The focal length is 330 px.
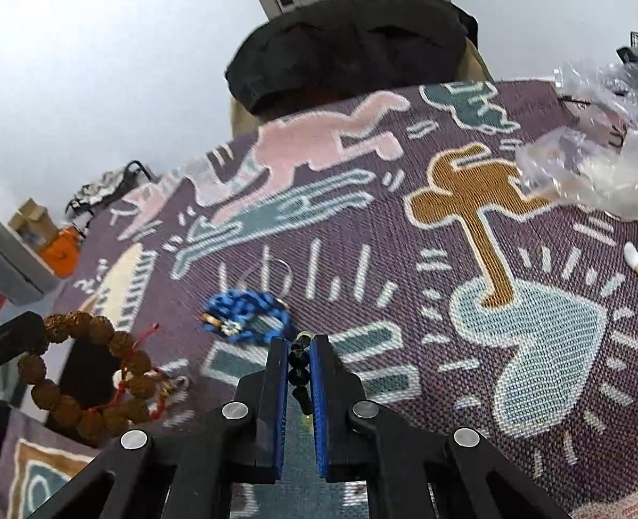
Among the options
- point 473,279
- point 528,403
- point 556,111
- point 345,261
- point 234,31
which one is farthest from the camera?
point 234,31

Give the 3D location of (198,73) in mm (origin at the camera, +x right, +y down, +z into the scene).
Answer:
(-591, -943, 1383)

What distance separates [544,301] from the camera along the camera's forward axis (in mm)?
179

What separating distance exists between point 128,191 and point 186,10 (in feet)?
3.47

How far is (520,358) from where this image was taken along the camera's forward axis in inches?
6.48

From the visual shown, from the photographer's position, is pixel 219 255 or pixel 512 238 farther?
pixel 219 255

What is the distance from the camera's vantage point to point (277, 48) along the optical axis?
52.3 centimetres

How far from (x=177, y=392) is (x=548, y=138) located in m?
0.39

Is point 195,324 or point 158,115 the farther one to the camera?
point 158,115

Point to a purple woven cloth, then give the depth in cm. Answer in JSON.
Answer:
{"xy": [398, 238], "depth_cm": 26.1}

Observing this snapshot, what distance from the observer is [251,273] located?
291mm

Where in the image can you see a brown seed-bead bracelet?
[94,376]

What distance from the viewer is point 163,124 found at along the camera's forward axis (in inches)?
60.97

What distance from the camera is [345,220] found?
0.968 feet

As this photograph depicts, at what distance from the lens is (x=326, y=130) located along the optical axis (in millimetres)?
394

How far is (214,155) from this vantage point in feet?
1.45

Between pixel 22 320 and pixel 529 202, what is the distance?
0.36m

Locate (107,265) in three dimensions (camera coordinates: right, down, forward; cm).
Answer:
(-30.6, 0.9, 40.5)

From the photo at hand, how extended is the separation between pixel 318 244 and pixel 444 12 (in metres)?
0.53
